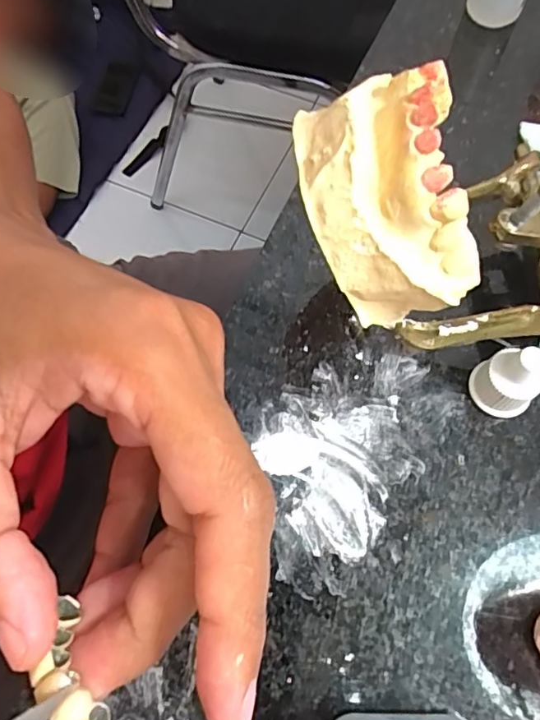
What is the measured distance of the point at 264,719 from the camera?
0.142 meters

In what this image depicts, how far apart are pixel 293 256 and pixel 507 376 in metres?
0.086

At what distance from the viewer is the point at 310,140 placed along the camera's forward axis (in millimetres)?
128

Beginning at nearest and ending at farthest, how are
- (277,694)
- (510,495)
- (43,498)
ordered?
1. (277,694)
2. (510,495)
3. (43,498)

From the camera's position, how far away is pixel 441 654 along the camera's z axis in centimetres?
14.8

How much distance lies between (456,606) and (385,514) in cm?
3.2

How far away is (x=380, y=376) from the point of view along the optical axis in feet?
0.592

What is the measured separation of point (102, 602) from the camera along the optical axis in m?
0.131

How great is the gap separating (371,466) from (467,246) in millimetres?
75

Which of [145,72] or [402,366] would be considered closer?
[402,366]

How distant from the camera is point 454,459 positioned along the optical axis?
169mm

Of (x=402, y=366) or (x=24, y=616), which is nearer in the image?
(x=24, y=616)

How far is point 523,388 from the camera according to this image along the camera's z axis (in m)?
0.160

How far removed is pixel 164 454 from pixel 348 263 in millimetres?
65

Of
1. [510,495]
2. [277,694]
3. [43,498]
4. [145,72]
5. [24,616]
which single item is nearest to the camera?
[24,616]

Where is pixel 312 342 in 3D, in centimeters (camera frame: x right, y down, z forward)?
(1.5, -0.6, 18.6)

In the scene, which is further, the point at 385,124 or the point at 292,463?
the point at 292,463

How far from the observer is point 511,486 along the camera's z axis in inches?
6.54

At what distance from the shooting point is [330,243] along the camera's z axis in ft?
0.425

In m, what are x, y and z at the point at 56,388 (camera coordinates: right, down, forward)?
(-0.047, 0.006, 0.117)

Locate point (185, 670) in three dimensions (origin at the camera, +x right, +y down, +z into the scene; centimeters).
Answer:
(-2.3, 8.7, 14.7)

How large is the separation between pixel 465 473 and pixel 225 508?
0.315 feet

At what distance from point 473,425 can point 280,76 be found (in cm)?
72.0
